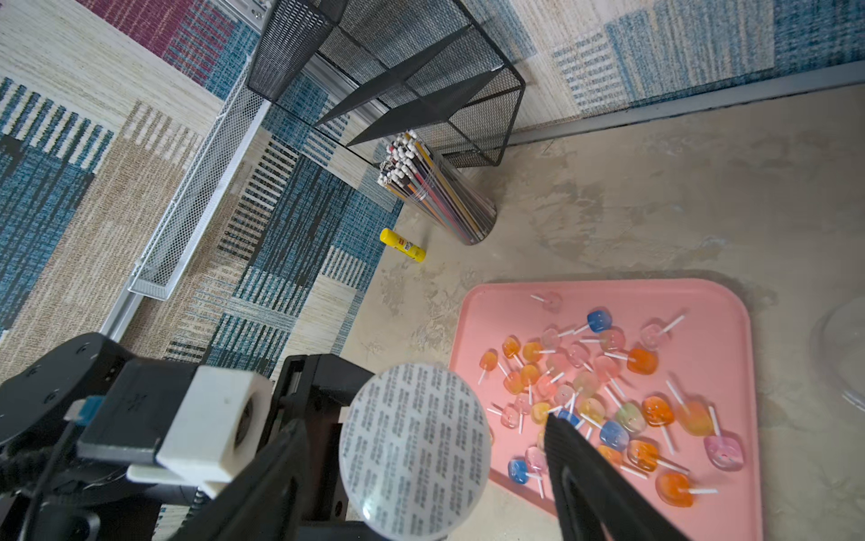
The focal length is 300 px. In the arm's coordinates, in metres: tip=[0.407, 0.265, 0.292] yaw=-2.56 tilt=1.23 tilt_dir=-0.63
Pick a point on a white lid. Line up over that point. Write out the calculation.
White lid: at (416, 429)
Where the gripper would land: (657, 482)
Gap right in the picture: about -0.004 m
Gap up in the picture: about 0.004 m
Picture right, in the arm's axes = (cos(yaw), sin(yaw)) = (cos(-2.56), sin(-2.56)) = (-0.836, -0.549)
Picture up, in the arm's axes = (-sin(yaw), cos(yaw)) = (0.549, -0.836)
Move = gap right * picture right + gap up * picture up = -0.004 * (-0.836, -0.549) + 0.004 * (0.549, -0.836) = (0.006, -0.001) m
Goal = tip + move = (0.407, 0.265) + (0.006, -0.001) = (0.413, 0.264) m
Length of the move = sqrt(0.006^2 + (-0.001)^2) = 0.006 m
Lined up to begin with (within 0.02 m)? 0.006 < 0.02, so yes
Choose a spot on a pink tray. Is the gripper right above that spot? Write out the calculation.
Pink tray: at (707, 359)
Where the gripper would land: (657, 482)
Gap right in the picture: about 0.067 m
Gap up in the picture: about 0.080 m
Picture right, in the arm's axes = (cos(yaw), sin(yaw)) = (cos(-2.56), sin(-2.56)) = (-0.836, -0.549)
Picture up, in the arm's axes = (-sin(yaw), cos(yaw)) = (0.549, -0.836)
Move = gap right * picture right + gap up * picture up = 0.067 * (-0.836, -0.549) + 0.080 * (0.549, -0.836) = (-0.012, -0.104) m
Goal = tip + move = (0.407, 0.265) + (-0.012, -0.104) = (0.395, 0.161) m
Length of the move = sqrt((-0.012)^2 + (-0.104)^2) = 0.105 m
Lined up (within 0.02 m)? 0.105 >= 0.02, so no
